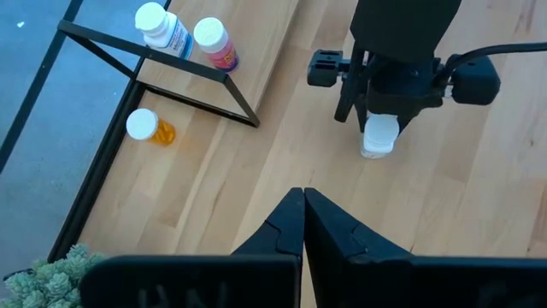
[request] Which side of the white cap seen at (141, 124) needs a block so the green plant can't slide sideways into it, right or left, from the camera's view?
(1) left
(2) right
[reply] (1) left
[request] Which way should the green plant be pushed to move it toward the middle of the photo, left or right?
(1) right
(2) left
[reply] (1) right
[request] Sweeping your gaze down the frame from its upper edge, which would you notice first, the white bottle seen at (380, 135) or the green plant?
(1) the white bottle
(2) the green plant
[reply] (1) the white bottle
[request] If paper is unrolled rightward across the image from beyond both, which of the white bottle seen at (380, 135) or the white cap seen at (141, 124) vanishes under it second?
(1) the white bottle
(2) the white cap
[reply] (1) the white bottle
